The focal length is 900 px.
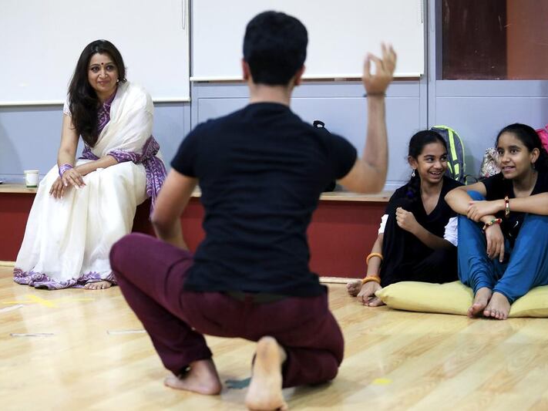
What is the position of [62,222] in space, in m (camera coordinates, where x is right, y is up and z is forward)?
(-1.03, -0.08, 4.40)

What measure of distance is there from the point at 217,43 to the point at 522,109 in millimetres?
1689

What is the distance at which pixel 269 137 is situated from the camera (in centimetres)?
207

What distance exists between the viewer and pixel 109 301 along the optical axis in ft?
12.7

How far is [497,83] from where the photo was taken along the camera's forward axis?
4541mm

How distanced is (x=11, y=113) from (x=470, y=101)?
9.18 feet

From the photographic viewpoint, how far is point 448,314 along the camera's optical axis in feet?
11.6

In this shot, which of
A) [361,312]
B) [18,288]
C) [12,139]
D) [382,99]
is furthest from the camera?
[12,139]

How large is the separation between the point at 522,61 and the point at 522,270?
1.45 metres

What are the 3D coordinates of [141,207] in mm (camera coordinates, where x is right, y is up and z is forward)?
(-705, -12, 4788)

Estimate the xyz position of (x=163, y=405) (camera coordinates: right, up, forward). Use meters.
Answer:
(-0.27, -0.50, 2.24)

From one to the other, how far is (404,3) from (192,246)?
1.68 metres

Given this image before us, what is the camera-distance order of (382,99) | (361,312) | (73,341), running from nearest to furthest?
(382,99) → (73,341) → (361,312)

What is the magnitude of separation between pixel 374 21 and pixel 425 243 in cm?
145

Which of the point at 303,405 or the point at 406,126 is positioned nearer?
the point at 303,405

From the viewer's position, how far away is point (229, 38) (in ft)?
16.3

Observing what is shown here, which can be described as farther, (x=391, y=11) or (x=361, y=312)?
(x=391, y=11)

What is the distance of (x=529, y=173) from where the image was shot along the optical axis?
3.66 metres

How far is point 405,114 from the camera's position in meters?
4.70

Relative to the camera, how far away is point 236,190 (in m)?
2.06

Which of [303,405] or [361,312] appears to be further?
[361,312]

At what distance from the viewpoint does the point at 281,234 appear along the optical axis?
2.05 m

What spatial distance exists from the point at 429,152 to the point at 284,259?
6.36 feet
